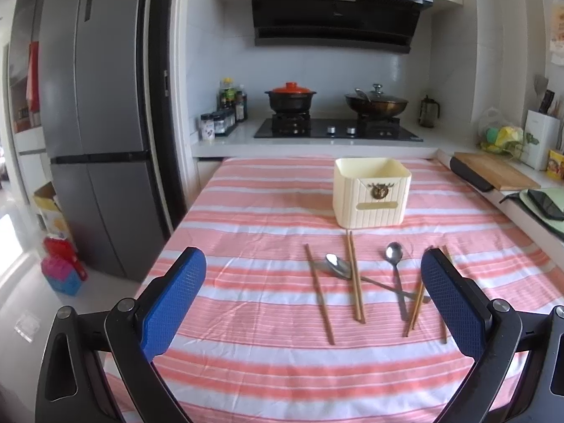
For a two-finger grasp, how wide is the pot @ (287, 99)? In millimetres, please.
204 mm
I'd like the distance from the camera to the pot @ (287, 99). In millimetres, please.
1150 mm
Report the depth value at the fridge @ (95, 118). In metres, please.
0.828 m
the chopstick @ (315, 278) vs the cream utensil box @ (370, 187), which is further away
The cream utensil box
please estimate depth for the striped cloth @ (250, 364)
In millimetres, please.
262 mm
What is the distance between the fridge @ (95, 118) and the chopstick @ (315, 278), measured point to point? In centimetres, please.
114.2 cm
